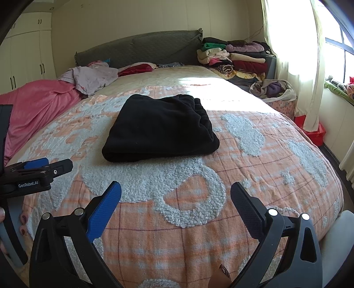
Work out how far pixel [162, 116] is from pixel [163, 254]. Use metres.
0.22
What's the camera depth reading for pixel [214, 35] in metres?
1.70
Check whether the distance from the camera to the headboard @ [141, 48] is below 3 meters. Return a boolean.
True
I'd like to know which is nearer the camera: pixel [150, 175] or pixel [206, 57].
pixel [150, 175]
What's the distance to pixel [176, 34] from the camera position in metres?
1.57
How much distance separates the camera from pixel [194, 39] in metres?
1.59
Does pixel [162, 116] appear closer to the camera than pixel [163, 254] in this picture? Return a boolean.
False
